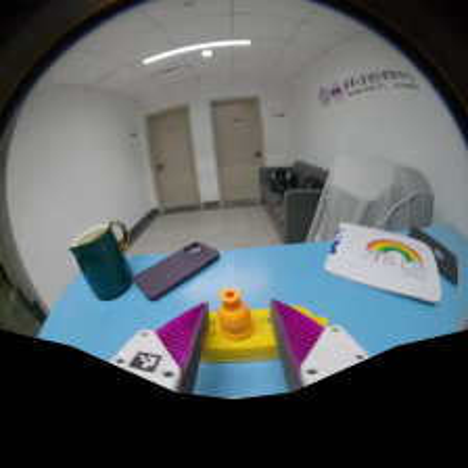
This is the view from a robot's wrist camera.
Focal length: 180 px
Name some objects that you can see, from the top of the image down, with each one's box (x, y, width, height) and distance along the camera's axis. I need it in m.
- beige door: [211, 98, 52, 105], 2.978 m
- beige door: [146, 109, 55, 102], 3.114 m
- gray sofa: [259, 161, 69, 83], 1.576 m
- black bag: [270, 169, 27, 25], 2.438 m
- black bag: [301, 176, 23, 12], 1.890 m
- dark green pitcher: [69, 221, 65, 78], 0.236 m
- purple smartphone: [134, 242, 85, 59], 0.303 m
- orange plastic bottle: [219, 288, 36, 53], 0.150 m
- yellow plastic block: [201, 305, 127, 56], 0.153 m

